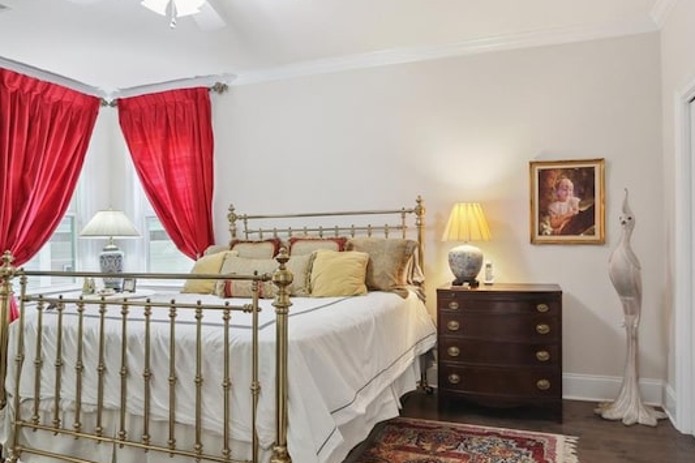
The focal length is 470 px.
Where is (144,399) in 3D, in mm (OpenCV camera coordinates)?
(-911, 757, 2146)

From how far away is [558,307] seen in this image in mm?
3081

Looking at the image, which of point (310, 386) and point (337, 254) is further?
point (337, 254)

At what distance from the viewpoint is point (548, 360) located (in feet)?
10.1

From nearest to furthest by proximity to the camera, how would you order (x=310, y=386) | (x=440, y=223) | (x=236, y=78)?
(x=310, y=386) < (x=440, y=223) < (x=236, y=78)

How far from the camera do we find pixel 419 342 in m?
3.46

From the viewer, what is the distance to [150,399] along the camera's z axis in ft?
6.96

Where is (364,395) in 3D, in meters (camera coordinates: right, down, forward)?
(0.09, 0.83, 2.35)

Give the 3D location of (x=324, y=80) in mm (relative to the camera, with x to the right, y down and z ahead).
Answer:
(-208, -1380, 4379)

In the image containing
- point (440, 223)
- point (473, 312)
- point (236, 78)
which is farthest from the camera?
point (236, 78)

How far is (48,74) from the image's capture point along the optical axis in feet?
15.3

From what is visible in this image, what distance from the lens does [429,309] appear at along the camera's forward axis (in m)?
3.93

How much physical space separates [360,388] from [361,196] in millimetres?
2168

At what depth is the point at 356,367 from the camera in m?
2.33

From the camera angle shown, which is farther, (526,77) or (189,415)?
(526,77)

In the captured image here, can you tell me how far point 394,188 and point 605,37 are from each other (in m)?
1.97

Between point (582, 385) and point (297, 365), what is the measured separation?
2655 millimetres

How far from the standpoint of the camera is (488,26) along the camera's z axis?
3546 millimetres

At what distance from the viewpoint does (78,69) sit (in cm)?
454

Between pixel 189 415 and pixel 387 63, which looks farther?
pixel 387 63

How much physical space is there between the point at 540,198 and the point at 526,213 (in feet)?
0.50

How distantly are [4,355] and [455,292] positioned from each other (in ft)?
8.74

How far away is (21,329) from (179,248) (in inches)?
89.4
